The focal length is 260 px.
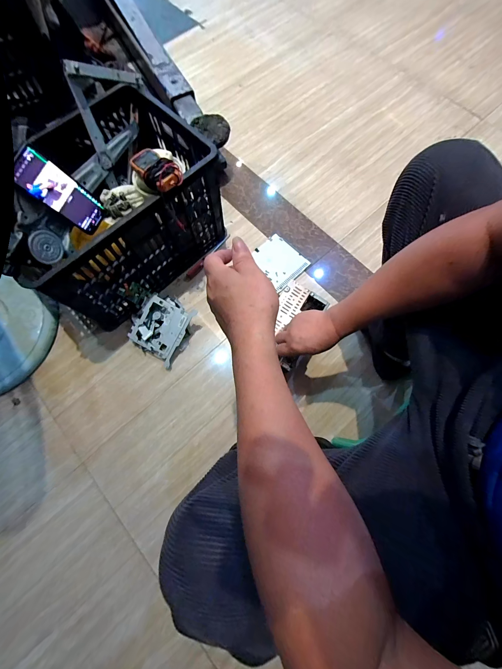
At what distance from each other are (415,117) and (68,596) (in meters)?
1.873

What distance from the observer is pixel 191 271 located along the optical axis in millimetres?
809

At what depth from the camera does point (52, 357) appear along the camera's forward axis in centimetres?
76.4

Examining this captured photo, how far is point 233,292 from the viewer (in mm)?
250

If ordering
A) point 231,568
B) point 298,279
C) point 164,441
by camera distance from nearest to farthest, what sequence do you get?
1. point 231,568
2. point 164,441
3. point 298,279

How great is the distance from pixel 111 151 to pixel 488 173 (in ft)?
2.487

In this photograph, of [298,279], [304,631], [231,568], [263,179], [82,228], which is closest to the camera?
[304,631]

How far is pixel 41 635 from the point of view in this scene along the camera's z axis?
1.974 ft

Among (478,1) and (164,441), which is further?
(478,1)

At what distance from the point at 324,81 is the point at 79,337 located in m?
1.368

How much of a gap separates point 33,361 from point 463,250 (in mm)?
993

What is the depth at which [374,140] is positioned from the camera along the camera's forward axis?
987 mm

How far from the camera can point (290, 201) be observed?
0.893m

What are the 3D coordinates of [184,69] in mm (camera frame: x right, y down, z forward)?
(-274, -1088, 1066)

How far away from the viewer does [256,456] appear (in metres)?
0.200

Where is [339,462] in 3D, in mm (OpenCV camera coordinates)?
(102, 148, 301)

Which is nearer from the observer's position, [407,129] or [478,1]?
[407,129]

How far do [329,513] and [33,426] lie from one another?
850mm

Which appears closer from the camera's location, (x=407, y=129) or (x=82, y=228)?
(x=82, y=228)

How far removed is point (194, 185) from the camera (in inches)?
23.94

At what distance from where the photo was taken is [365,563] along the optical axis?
166 millimetres

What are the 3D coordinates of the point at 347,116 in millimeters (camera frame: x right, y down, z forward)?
(383, -863, 1027)

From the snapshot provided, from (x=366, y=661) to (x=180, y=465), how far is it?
0.609 meters
